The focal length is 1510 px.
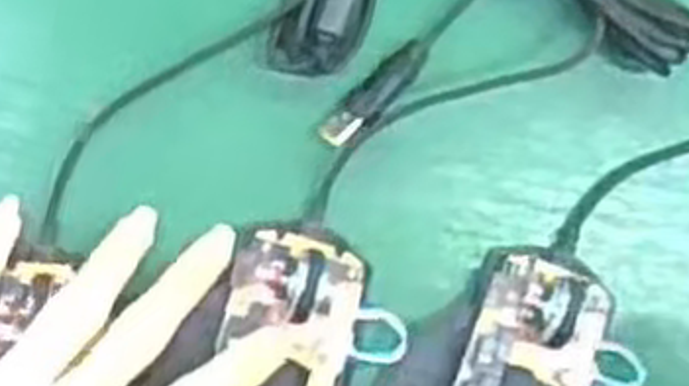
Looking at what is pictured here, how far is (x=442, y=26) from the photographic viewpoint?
53.3 cm

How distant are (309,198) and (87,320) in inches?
3.48

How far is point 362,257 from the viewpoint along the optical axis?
1.761ft

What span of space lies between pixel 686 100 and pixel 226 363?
7.54 inches

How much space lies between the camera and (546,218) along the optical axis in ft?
1.806

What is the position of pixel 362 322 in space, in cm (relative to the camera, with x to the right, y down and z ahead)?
(0.6, 4.5, 53.3)

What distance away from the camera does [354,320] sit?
0.531 meters

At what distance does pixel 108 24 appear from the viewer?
522mm

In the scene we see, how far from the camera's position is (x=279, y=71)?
52.4 cm

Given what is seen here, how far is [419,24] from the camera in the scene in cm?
53.1

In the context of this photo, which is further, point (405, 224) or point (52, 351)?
point (405, 224)

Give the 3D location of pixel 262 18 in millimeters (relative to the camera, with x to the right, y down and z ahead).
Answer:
(-29, -61, 525)

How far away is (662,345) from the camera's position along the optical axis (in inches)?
22.14

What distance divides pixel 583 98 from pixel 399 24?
0.074 meters

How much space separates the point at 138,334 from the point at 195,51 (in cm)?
10.0

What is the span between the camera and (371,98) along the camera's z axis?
1.734 ft

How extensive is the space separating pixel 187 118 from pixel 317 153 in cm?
4.7

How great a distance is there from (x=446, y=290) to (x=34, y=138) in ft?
0.512

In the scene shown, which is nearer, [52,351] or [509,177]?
[52,351]

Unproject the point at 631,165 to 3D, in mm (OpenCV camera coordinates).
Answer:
(104, -10, 553)
